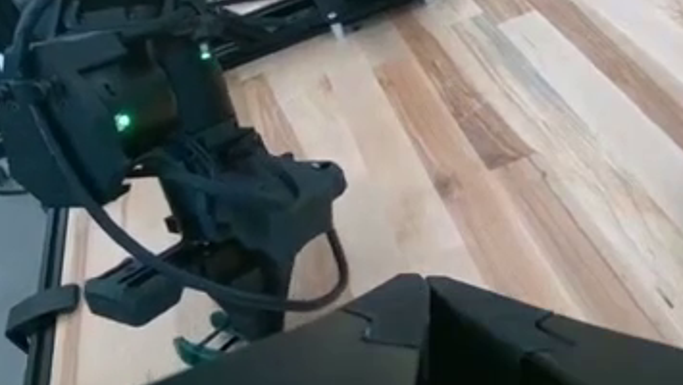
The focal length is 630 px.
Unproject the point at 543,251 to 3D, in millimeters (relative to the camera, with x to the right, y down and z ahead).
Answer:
(139, 40, 422)

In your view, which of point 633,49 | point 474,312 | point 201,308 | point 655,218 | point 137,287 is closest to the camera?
point 474,312

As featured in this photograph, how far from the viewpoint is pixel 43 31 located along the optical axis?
322 mm

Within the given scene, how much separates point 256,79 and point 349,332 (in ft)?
2.04

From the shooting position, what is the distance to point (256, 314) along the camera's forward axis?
388 mm

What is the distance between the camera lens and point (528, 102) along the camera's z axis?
52.8cm

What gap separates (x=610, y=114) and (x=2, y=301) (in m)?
1.85

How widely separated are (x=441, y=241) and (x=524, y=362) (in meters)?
0.39

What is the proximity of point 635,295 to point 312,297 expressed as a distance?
0.707 ft

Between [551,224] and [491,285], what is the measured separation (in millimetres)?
66

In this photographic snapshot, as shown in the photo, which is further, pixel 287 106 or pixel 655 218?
pixel 287 106

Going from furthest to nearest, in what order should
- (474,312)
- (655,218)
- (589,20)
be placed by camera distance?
(589,20)
(655,218)
(474,312)

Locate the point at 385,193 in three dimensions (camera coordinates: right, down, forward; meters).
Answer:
(0.036, 0.001, 0.501)

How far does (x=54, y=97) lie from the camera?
1.004 ft

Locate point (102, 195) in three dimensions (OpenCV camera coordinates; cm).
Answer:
(-12.0, 0.2, 32.0)

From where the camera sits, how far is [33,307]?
1.683ft

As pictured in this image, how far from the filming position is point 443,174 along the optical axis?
498 millimetres

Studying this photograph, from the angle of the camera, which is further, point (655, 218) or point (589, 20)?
point (589, 20)

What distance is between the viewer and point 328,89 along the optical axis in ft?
2.04

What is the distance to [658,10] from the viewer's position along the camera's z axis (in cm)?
56.4

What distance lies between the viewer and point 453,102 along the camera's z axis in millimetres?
555

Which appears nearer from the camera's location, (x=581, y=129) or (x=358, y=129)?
(x=581, y=129)

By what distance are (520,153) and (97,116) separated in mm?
319
